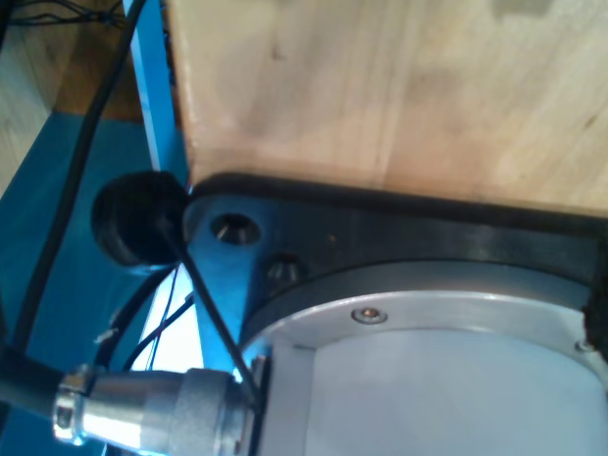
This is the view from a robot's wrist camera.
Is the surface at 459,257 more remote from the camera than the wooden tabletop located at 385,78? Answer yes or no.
yes

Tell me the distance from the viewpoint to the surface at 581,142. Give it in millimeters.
Estimated at 116 mm.

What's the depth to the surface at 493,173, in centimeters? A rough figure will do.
I'd say 12 cm.

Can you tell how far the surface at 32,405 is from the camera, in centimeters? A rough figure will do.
Roughly 16 cm from the viewpoint.

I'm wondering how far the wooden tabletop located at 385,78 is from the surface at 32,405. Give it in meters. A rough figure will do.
It comes to 0.12 m.

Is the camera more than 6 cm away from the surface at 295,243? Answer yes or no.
yes

